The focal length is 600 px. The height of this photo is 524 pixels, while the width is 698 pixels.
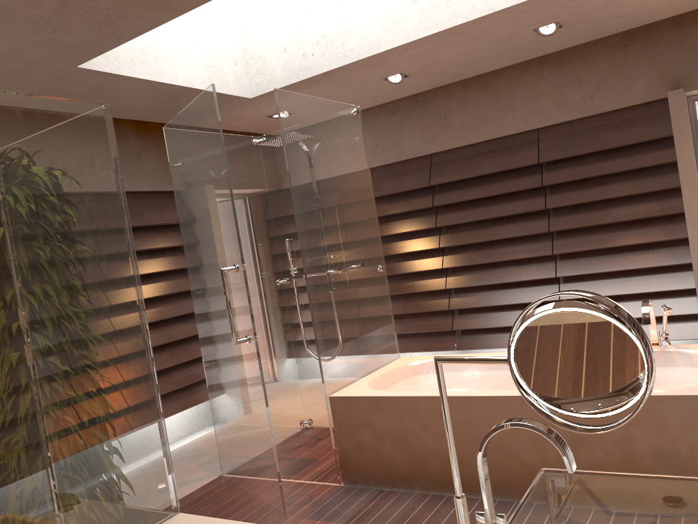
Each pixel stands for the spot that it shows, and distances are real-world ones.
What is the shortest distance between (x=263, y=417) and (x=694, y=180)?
3.36 meters

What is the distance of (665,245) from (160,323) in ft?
13.1

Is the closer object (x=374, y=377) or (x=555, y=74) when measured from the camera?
(x=374, y=377)

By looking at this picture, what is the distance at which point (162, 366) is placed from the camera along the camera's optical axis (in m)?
4.75

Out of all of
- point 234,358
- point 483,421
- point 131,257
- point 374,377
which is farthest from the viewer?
point 374,377

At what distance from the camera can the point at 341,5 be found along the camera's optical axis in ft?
13.3

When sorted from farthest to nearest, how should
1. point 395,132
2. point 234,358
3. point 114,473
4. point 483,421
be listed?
point 395,132, point 234,358, point 483,421, point 114,473

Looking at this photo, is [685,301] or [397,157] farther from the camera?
[397,157]

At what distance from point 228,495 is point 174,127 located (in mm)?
2151

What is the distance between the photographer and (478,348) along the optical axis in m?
5.38

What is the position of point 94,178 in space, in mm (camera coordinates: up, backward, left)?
(229, -1659, 699)

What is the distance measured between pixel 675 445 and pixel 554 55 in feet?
11.2

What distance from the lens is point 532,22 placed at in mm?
3831

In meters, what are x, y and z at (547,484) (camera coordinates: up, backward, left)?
(-0.43, -1.17, -0.38)

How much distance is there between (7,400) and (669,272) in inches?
177

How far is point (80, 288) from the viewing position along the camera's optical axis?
5.19 ft

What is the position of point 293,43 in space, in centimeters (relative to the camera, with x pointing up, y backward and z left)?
(154, -427, 39)

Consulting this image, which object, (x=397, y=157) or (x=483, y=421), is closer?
(x=483, y=421)

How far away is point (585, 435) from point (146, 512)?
1844 millimetres

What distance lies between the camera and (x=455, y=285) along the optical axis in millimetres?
5439

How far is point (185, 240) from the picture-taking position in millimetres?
3697

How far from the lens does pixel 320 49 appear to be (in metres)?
4.16

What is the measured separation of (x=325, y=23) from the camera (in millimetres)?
4119
